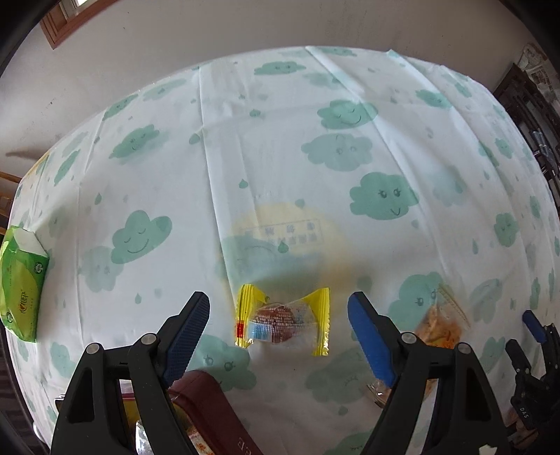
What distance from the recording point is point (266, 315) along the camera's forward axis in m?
0.12

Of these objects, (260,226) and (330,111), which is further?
(330,111)

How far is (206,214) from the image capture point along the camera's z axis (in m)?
0.16

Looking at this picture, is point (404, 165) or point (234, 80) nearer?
point (404, 165)

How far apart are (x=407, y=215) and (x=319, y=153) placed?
90 mm

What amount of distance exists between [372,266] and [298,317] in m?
0.07

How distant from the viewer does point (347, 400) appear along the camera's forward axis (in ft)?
0.38

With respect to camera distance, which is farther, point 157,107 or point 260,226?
point 157,107

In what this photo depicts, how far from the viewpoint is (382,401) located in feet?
0.37

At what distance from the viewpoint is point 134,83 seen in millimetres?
243

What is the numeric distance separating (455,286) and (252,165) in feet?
0.67

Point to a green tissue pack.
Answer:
[21, 280]

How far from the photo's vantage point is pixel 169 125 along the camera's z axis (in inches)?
7.43

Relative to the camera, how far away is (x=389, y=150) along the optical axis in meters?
0.17

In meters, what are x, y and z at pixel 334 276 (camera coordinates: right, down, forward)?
(0.037, 0.027, 0.143)

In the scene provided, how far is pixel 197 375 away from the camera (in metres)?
0.12

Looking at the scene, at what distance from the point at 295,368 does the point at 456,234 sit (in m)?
0.18

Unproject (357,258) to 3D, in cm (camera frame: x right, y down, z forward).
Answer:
(5.6, 1.4, 14.6)
